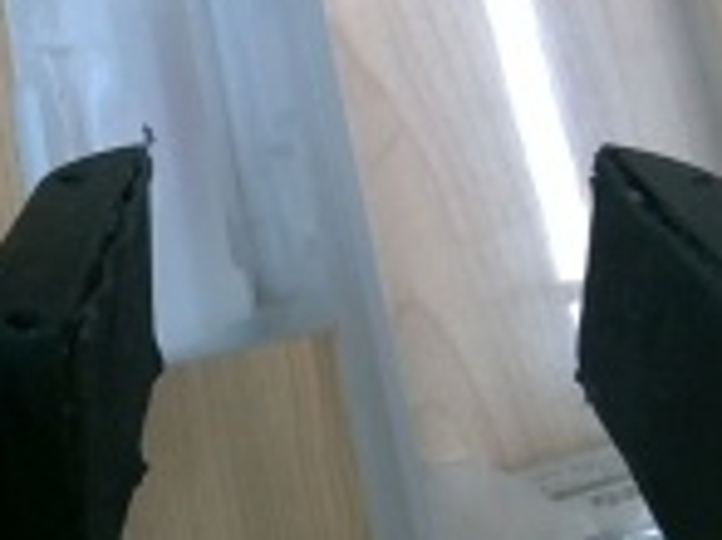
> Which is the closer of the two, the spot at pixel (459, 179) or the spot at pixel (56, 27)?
the spot at pixel (56, 27)
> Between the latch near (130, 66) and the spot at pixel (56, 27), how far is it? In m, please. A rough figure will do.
0.02 metres
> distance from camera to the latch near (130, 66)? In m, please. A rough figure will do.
0.15 metres
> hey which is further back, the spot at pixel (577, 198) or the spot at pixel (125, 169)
the spot at pixel (577, 198)
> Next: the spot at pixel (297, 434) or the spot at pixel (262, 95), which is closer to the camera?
the spot at pixel (262, 95)
